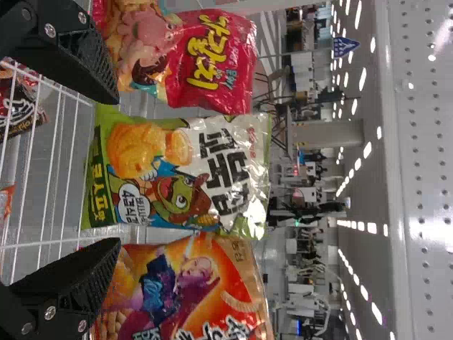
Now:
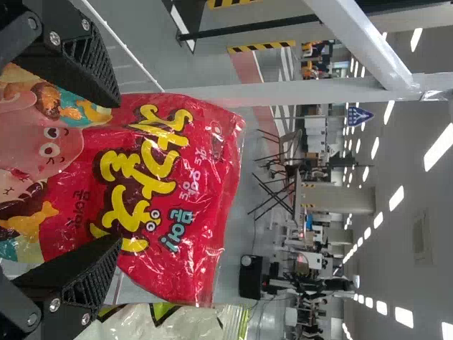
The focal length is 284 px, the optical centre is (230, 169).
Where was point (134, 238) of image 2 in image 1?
[211, 82]
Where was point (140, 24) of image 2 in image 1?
out of view
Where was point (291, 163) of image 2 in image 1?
[280, 101]
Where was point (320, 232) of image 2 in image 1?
[312, 168]
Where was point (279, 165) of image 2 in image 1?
[269, 104]
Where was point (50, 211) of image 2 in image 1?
[168, 71]
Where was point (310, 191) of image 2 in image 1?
[301, 130]
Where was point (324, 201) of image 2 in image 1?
[315, 137]
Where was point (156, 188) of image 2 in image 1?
[217, 58]
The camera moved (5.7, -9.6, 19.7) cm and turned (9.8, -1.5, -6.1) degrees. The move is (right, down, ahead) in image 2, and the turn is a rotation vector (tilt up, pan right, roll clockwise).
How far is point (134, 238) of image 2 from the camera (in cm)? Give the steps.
Match in image 1: (211, 82)
Lens distortion: small
Corrected for the turn = (211, 82) rotated by (-9.8, 1.5, 6.1) degrees = (225, 132)
Shift in y = 132 - 238 = -106 px
Pixels from centre = 132 - 169 = -37 px
Depth = (focal length × move down - pixels from centre × move ahead) / shift = (284 × (-9.6) - (-37) × 19.7) / (-106) = (-2726.4 - (-728.9)) / (-106) = -1997.5 / (-106) = 18.8 cm
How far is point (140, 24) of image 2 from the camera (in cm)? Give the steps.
Match in image 1: out of view, so can't triangulate
Depth by eye ≈ 183.7 cm
